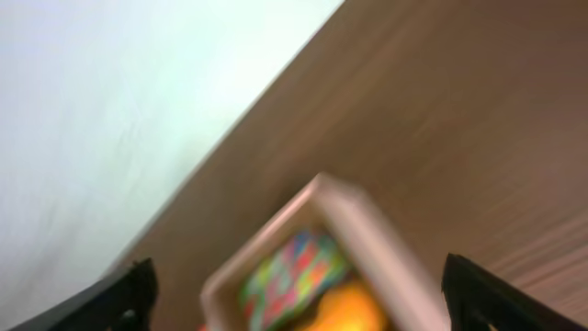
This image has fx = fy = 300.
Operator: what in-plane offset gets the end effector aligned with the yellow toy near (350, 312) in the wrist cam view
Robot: I'd say 5.6 cm right and 17.5 cm down.
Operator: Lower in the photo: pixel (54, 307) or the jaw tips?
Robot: Pixel (54, 307) is lower in the photo.
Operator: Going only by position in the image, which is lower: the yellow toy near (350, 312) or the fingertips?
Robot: In the image, the yellow toy near (350, 312) appears lower than the fingertips.
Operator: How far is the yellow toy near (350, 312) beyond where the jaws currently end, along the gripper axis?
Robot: Close to 12.8 cm.
